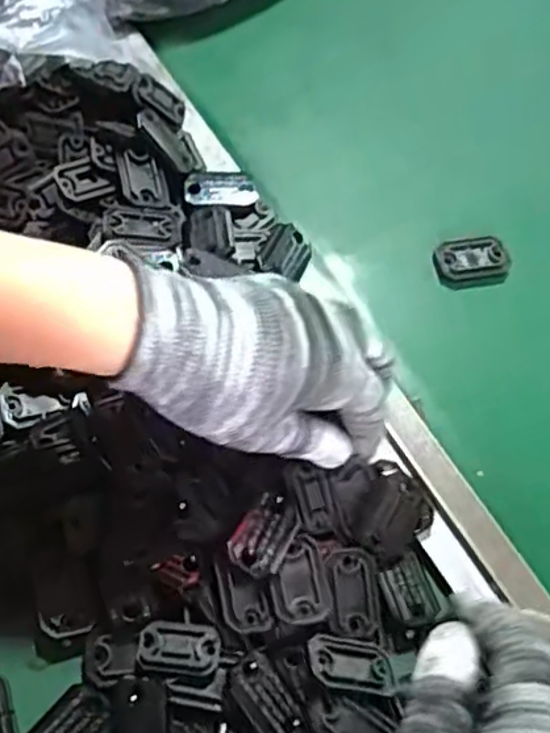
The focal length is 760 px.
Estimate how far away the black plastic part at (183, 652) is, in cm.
34.4
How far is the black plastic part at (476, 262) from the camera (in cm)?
43.9
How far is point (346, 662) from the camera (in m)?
0.34
